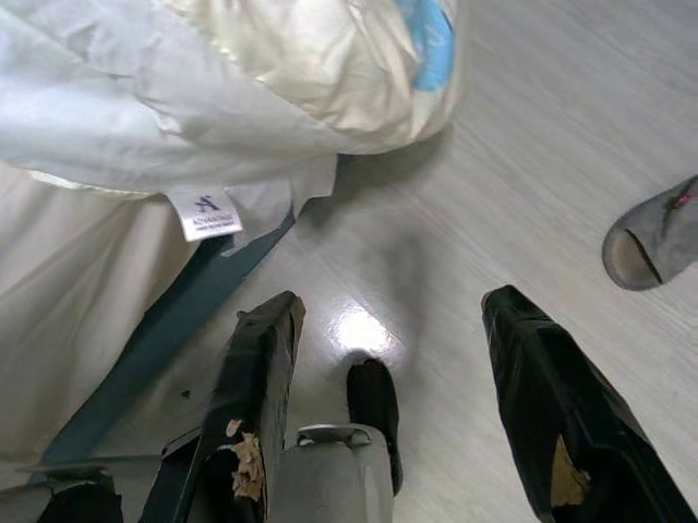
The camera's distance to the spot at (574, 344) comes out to 3.0 inches.
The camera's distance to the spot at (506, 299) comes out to 4.1 inches.
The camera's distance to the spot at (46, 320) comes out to 11.7 inches.
